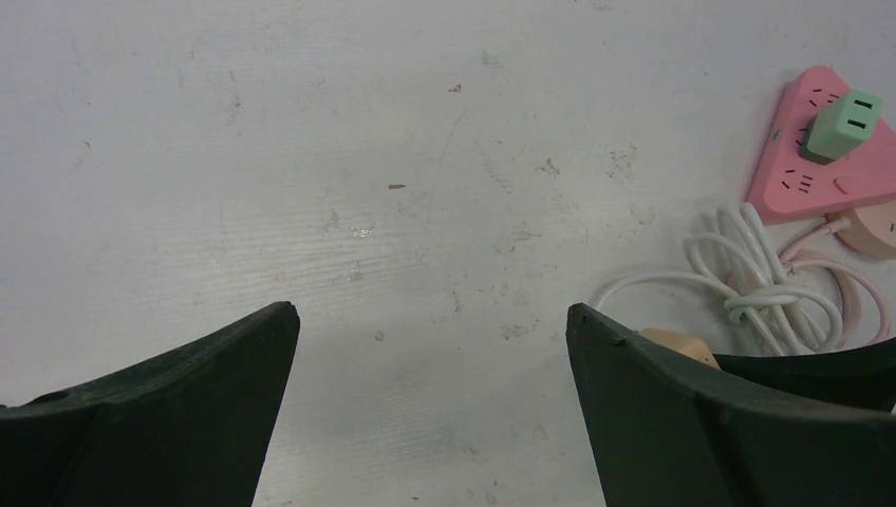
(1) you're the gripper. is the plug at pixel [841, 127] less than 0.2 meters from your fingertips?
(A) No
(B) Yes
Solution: (A)
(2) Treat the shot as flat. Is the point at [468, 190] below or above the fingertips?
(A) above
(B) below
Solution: (A)
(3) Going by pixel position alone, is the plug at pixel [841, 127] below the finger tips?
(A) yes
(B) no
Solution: (B)
